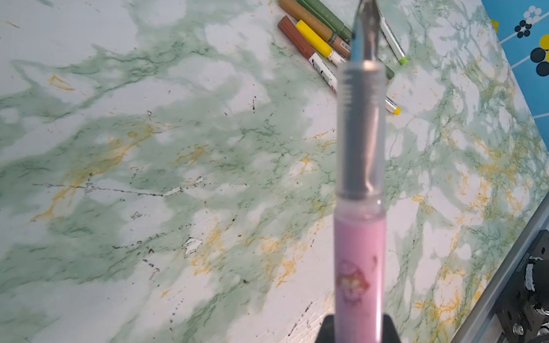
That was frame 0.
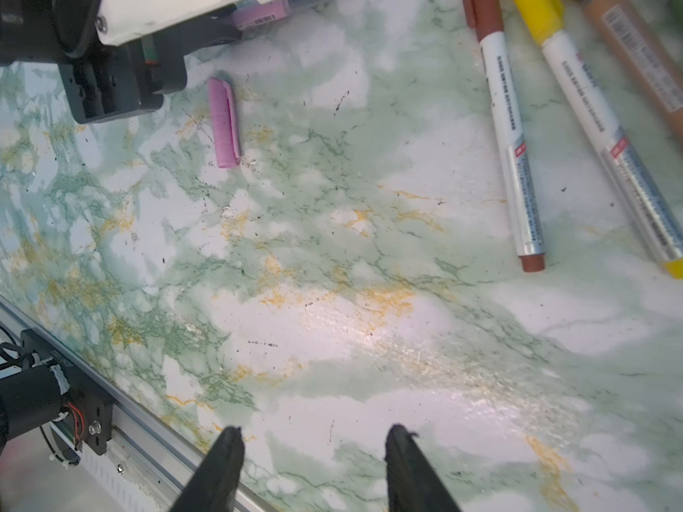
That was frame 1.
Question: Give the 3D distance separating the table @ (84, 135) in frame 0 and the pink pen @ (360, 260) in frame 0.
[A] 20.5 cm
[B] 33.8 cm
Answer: [A]

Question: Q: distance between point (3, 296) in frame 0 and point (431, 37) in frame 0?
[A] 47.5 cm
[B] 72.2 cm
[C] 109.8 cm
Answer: [A]

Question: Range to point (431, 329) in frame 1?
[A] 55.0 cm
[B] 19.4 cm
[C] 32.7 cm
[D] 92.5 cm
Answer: [B]

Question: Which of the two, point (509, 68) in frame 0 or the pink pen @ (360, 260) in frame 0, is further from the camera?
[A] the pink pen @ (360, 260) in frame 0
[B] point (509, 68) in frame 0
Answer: [B]

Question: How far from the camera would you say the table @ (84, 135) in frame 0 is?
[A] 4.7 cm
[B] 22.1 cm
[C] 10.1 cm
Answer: [B]

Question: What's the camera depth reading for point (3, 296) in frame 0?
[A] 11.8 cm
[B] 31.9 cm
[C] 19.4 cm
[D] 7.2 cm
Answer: [C]

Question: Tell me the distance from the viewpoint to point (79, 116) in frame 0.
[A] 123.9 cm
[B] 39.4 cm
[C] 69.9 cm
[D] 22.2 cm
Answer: [D]

